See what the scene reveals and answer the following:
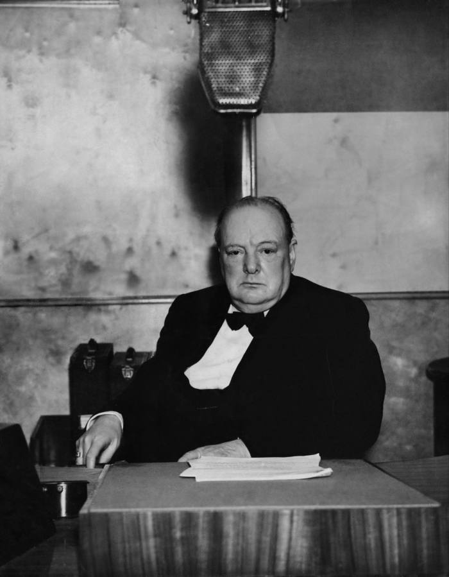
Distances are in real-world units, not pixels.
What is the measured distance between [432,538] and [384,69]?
11.0 feet

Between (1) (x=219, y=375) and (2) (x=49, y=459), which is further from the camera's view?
(2) (x=49, y=459)

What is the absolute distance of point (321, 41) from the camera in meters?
3.99

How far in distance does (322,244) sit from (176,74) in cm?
124

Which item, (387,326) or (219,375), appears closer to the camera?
(219,375)

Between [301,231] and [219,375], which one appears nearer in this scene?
[219,375]

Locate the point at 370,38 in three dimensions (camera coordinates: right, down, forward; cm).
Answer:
(82, -140, 401)

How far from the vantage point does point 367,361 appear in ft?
7.72

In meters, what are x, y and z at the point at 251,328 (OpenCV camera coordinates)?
(0.09, 0.14, 2.50)

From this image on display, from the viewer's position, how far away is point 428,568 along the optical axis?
112 cm

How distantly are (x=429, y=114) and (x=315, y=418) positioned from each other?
2378 millimetres

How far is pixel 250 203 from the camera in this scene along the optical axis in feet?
8.20

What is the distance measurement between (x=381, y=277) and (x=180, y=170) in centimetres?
128

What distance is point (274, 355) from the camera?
2.39 m

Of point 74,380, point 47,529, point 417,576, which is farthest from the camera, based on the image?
point 74,380

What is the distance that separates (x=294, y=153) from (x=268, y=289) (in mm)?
1698

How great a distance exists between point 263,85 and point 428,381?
223cm

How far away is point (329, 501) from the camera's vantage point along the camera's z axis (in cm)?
115

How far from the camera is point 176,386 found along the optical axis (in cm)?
254

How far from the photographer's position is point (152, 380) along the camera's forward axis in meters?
2.56

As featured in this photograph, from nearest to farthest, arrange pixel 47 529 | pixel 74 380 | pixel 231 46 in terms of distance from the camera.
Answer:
pixel 47 529 → pixel 231 46 → pixel 74 380

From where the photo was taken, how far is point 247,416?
2.33 meters

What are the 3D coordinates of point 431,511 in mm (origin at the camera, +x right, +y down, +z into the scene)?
(322, 346, 1115)
